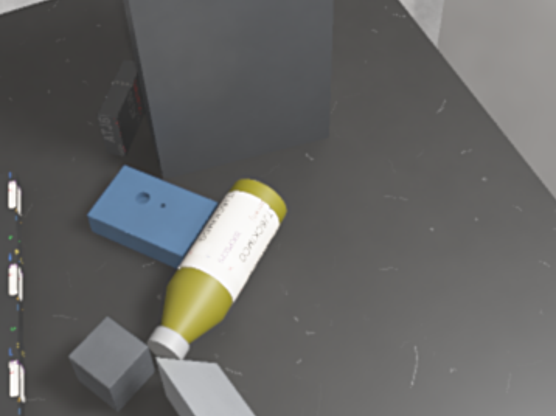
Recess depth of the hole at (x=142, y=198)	0.3 inches
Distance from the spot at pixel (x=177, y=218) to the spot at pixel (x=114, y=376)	6.3 inches
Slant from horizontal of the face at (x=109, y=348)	0°
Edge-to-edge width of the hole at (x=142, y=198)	0.5 inches
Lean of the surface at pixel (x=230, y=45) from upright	0°
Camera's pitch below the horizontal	54°
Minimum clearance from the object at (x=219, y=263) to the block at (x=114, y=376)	0.2 inches
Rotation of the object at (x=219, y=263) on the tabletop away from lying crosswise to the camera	64°
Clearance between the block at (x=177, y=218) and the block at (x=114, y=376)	3.2 inches
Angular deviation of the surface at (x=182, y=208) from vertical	90°
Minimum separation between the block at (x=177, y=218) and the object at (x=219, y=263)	0.2 inches
